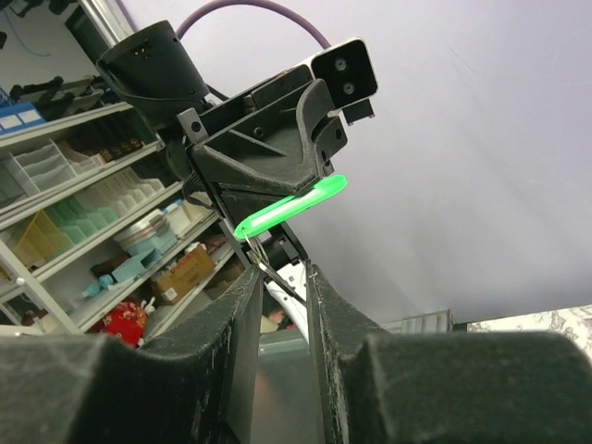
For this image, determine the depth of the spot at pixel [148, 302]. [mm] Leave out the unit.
2103
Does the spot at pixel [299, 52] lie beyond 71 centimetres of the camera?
No
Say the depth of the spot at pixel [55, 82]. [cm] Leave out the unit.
208.0
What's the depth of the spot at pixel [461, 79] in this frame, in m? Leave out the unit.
0.497
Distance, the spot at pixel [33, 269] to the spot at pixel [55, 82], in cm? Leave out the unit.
109.8
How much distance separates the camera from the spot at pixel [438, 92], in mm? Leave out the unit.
515
